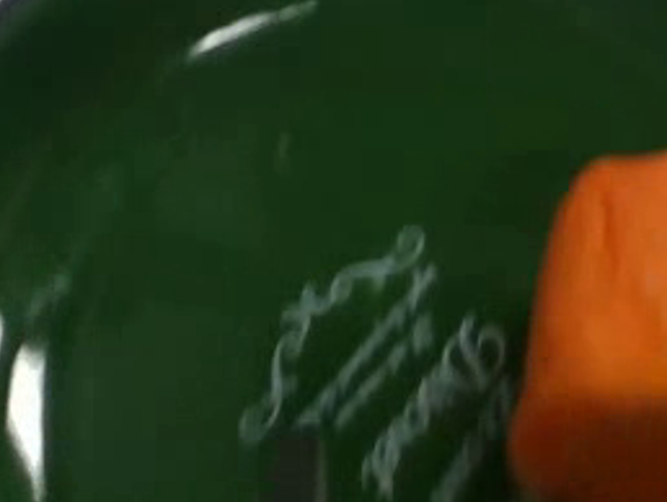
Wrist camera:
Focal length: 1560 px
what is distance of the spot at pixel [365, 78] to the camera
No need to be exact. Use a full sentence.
Judging by eye, the spot at pixel [365, 78] is 13 inches from the camera.
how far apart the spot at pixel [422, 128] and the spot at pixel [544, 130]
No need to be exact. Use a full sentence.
A string stretched from the spot at pixel [422, 128] to the spot at pixel [544, 130] would measure 1 inch.
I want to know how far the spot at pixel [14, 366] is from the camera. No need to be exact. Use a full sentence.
From where the picture was taken, the spot at pixel [14, 366] is about 12 inches away.
